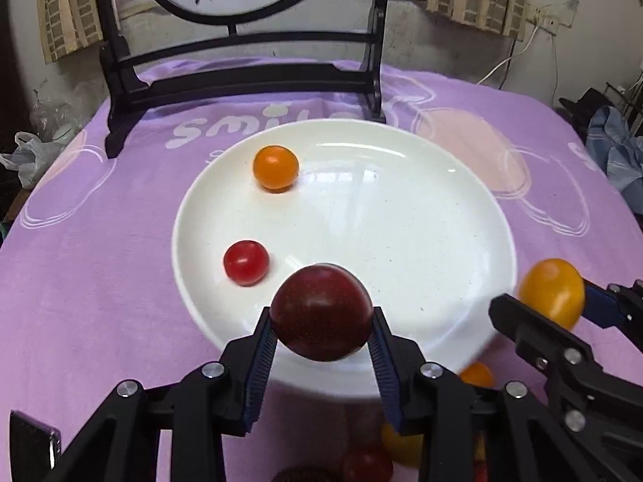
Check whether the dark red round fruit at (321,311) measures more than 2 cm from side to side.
yep
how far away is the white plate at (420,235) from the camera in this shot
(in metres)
0.23 m
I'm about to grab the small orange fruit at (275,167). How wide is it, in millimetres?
40 mm
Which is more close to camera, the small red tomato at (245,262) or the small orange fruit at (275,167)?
the small red tomato
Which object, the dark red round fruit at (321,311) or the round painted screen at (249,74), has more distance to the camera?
the round painted screen
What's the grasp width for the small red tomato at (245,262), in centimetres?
3 cm
